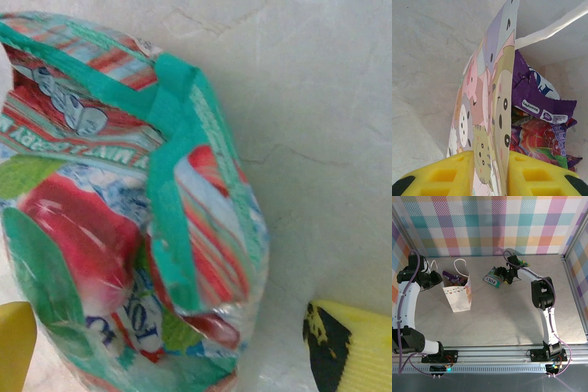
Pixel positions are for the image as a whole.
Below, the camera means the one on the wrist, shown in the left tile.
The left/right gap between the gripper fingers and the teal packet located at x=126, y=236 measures 1 cm to the left.
